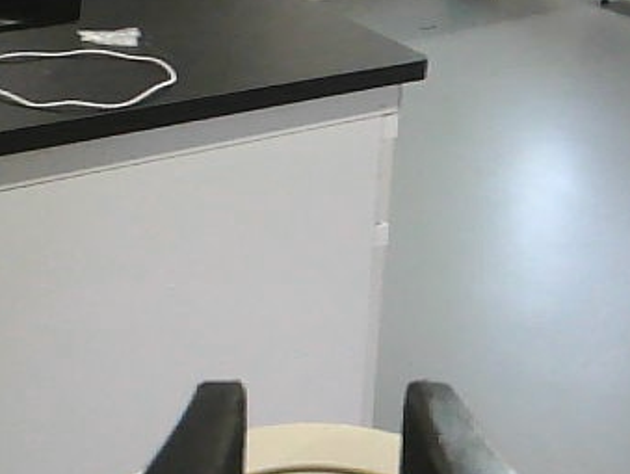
The distance between the lens and point (511, 422) is 1.73 m.
Of the two, the black-topped white counter located at (268, 47) and point (393, 473), the one nearest the camera is point (393, 473).
From the viewpoint of this photo, point (497, 246) is 2.32 m away.
In camera coordinates, point (582, 302) has a depth of 2.10 m.
Along the camera's viewing axis, point (597, 324) is 2.02 m out.
Between the black-topped white counter located at (268, 47) and point (523, 125), the distance is 2.05 m.
The distance between the lens and point (209, 116) is 1.00 m.
